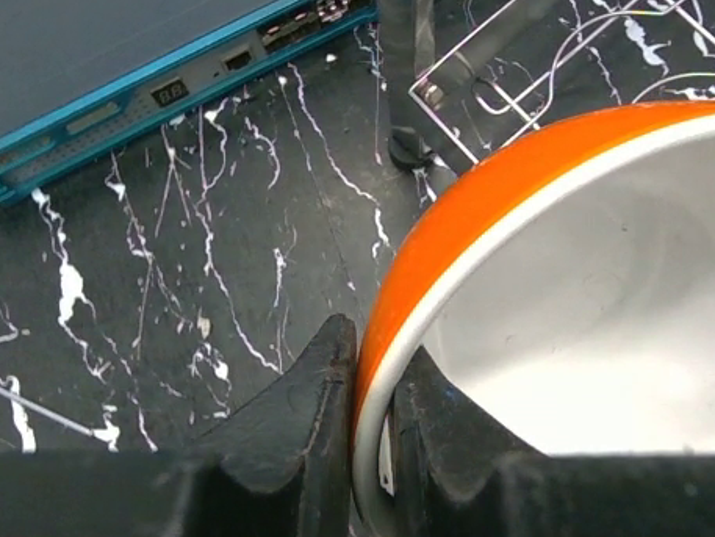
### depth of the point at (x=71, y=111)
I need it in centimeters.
roughly 29.9 centimeters

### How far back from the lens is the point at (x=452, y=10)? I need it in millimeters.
roughly 341 millimeters

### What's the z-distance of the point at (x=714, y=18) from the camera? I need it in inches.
roughly 12.8 inches

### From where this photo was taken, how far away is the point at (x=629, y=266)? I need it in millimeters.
roughly 163 millimeters

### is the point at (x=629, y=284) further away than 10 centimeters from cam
yes

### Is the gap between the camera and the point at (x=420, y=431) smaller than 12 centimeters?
yes

